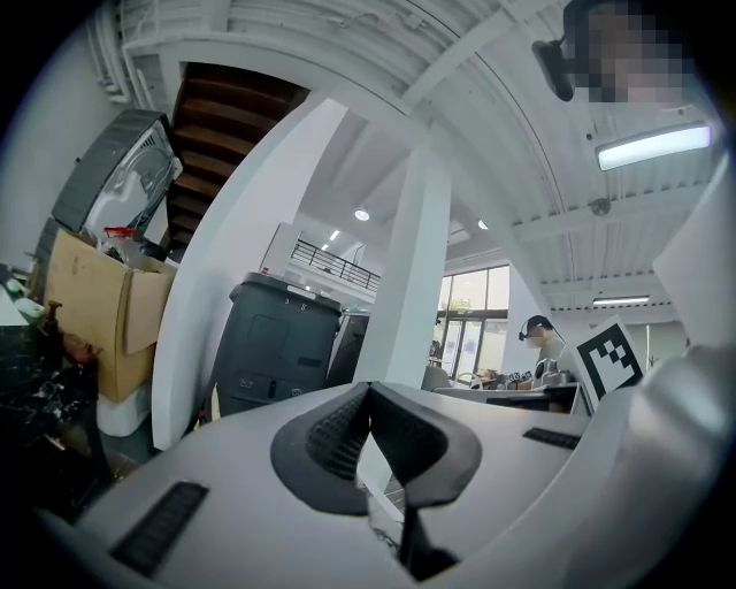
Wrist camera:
How far back from the lens is point (372, 159)?
A. 1.70 m
B. 7.84 m
C. 3.65 m
D. 16.80 m
C

Which is farther from the spot the photo was taken from, point (360, 186) or point (414, 190)?
A. point (360, 186)
B. point (414, 190)
A

quick check: point (306, 223) or point (368, 135) closer to cam?
A. point (306, 223)
B. point (368, 135)
B

Depth estimate for point (239, 272), please.
A. 1.85 m
B. 1.03 m
B

